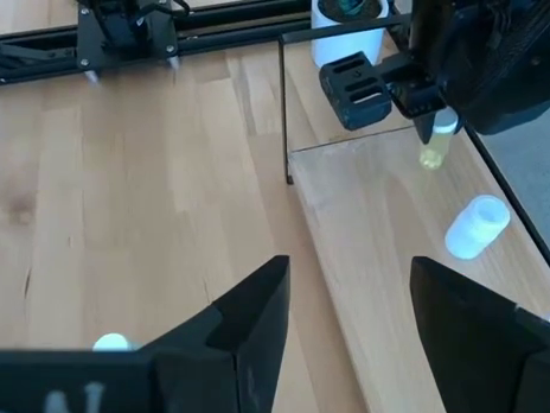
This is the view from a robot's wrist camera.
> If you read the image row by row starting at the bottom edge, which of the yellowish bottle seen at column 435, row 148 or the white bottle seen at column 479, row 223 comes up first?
the white bottle
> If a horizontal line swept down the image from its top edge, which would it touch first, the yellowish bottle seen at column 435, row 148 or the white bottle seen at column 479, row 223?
the yellowish bottle
